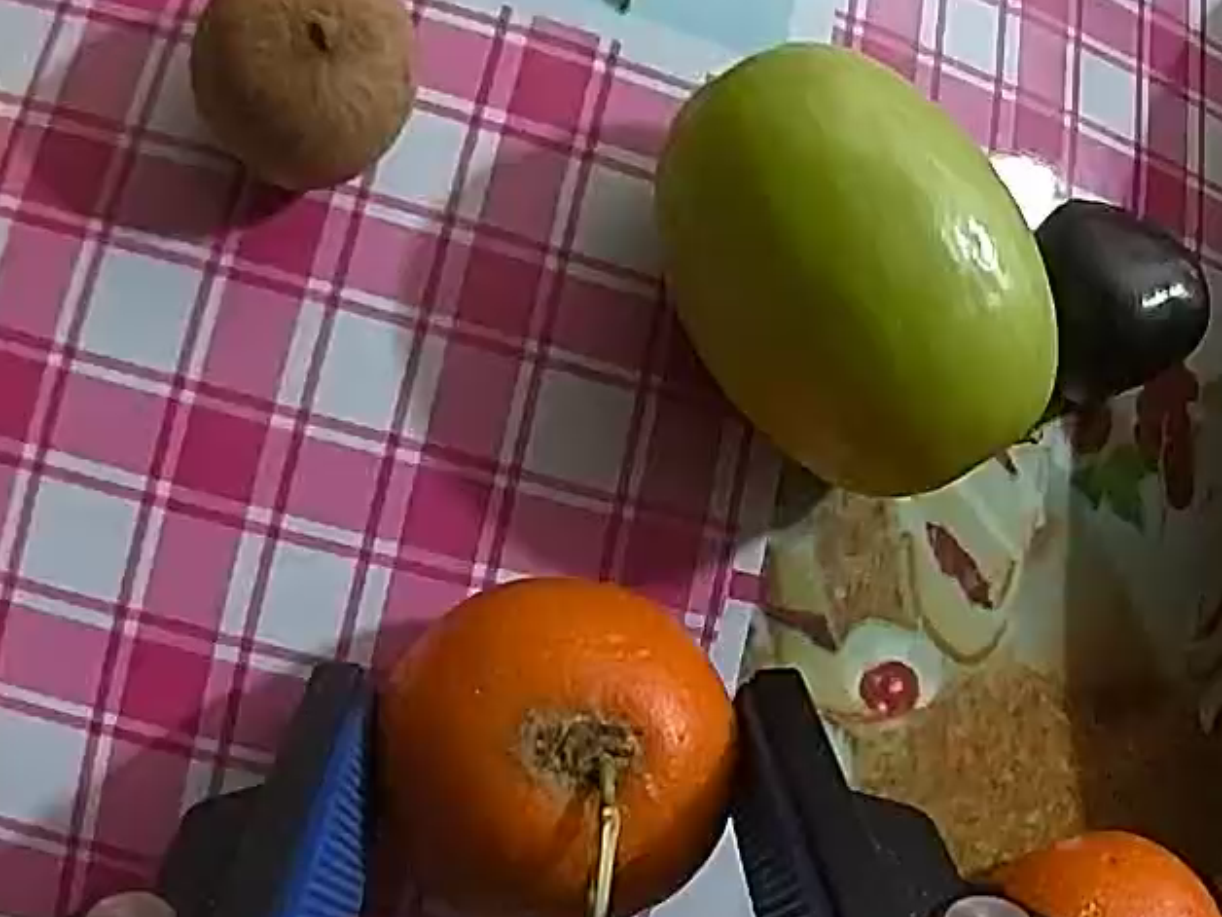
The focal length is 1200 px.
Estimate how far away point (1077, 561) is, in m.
0.15
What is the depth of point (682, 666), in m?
0.11
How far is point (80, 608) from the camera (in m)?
0.12
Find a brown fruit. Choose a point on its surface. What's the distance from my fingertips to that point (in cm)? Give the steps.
Where the fingertips would meet: at (540, 693), depth ≈ 13.1 cm
Brown fruit: at (300, 65), depth ≈ 11.5 cm
Forward = object depth − fingertip depth = 11.5 − 13.1 = -1.6 cm
Right of the fingertips ≈ -2.4 cm
Down from the fingertips ≈ -6.6 cm
Distance = √(forward² + right² + down²) = √((-1.6)² + (-2.4)² + (-6.6)²) = 7.2 cm
